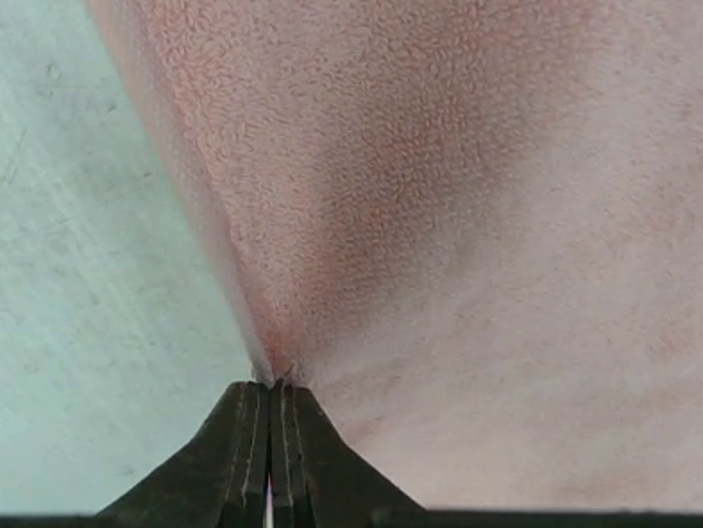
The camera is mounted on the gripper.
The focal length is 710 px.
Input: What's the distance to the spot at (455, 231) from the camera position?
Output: 17.2 cm.
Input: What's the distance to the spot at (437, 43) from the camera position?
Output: 14.5 cm.
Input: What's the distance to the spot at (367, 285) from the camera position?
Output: 18.0 cm.
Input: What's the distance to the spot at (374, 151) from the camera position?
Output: 15.8 cm.
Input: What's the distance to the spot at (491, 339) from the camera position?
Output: 19.2 cm.
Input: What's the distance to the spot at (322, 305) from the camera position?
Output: 18.2 cm.
